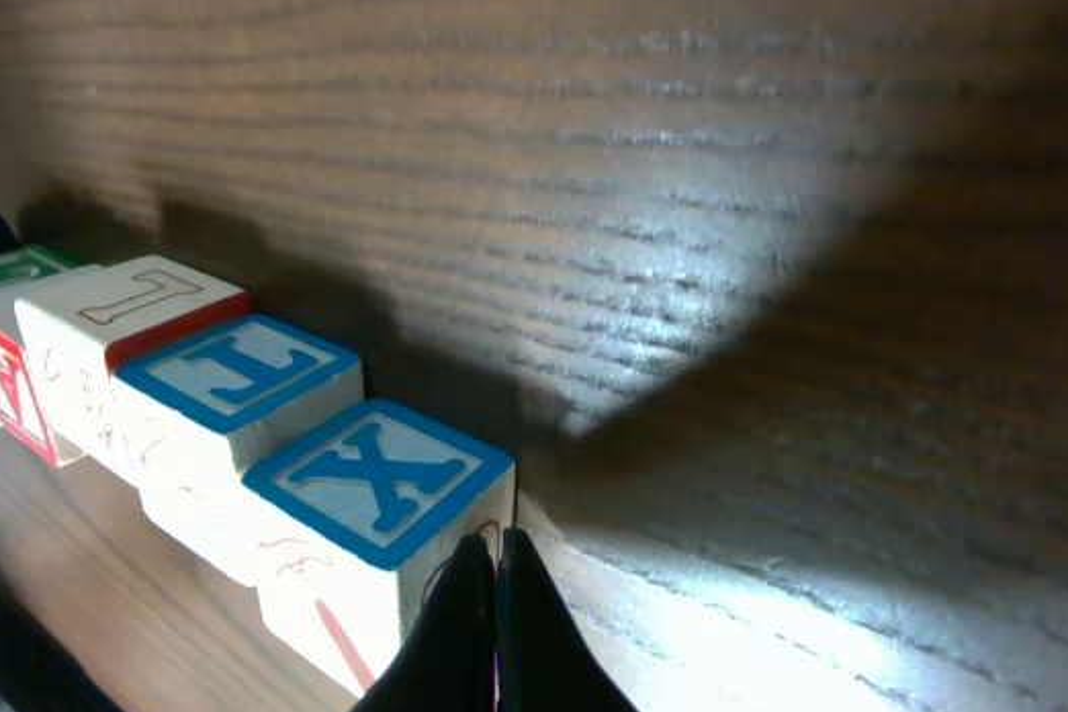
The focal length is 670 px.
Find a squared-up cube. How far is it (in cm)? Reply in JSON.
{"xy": [387, 483], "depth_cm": 9.5}
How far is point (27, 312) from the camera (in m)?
0.113
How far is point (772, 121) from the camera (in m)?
0.065
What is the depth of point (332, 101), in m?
0.097
